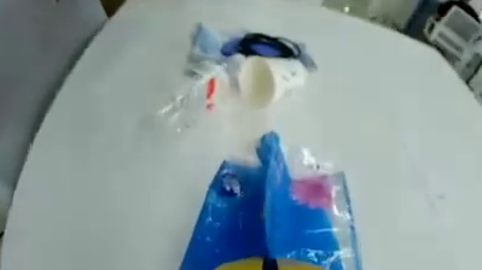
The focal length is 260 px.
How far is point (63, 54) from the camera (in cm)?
30.8
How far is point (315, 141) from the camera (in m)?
0.347
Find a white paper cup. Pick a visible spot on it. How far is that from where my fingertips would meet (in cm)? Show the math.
Where the fingertips would meet: pixel (290, 250), depth ≈ 12.8 cm
White paper cup: pixel (265, 78), depth ≈ 32.6 cm
Forward = object depth − fingertip depth = 32.6 − 12.8 = 19.8 cm
Right of the fingertips ≈ -1.7 cm
Down from the fingertips ≈ -14.3 cm
Total distance = √(forward² + right² + down²) = √(19.8² + (-1.7)² + (-14.3)²) = 24.5 cm
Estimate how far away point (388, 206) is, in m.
0.308
